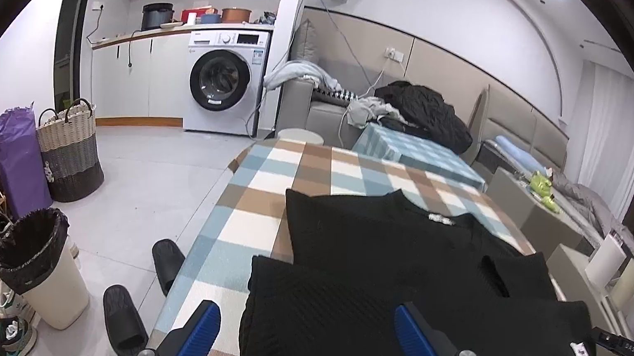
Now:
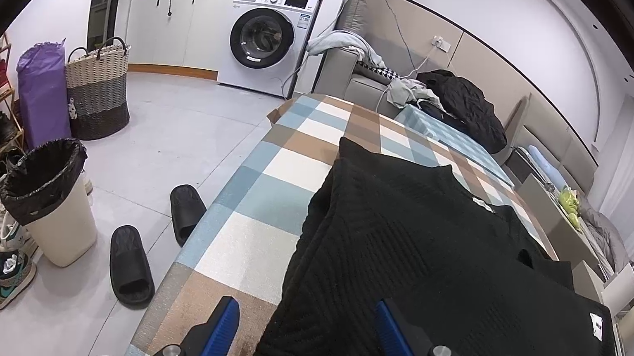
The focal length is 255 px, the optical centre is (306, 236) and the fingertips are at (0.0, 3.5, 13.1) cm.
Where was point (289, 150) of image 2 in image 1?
[241, 210]
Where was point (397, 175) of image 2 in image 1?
[341, 217]
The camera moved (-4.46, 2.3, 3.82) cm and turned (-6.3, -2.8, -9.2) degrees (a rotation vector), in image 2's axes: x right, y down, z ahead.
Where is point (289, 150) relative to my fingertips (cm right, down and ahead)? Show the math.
Same point in image 1: (241, 210)
Lens distortion: small
With the camera's turn undone = (241, 210) rotated by (6.3, 2.8, 9.2) degrees = (260, 173)
Parallax in x = 260 − 289 = -29 px
Pixels from centre = 260 − 306 = -46 px
Depth = (focal length × move right − pixels from centre × move ahead) / parallax = (255 × (-4.46) − (-46) × 3.82) / (-29) = (-1137.3 − (-175.72)) / (-29) = -961.58 / (-29) = 33.2 cm
Right of the camera ≈ -2.2 cm
Down from the camera ≈ -11.8 cm
From the fingertips = (right, down, depth) − fingertips = (-2.2, -11.8, 33.2) − (0.0, 3.5, 13.1) = (-2.2, -15.3, 20.1) cm
Between the fingers? no
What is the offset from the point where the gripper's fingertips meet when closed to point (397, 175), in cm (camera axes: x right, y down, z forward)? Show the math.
Same point in image 1: (341, 217)
Lens distortion: too large to triangulate
Depth by eye ≈ 32.3 cm
Right of the camera ≈ 12.3 cm
Down from the camera ≈ -8.3 cm
From the fingertips = (right, down, depth) − fingertips = (12.3, -8.3, 32.3) − (0.0, 3.5, 13.1) = (12.3, -11.8, 19.2) cm
Between the fingers? no
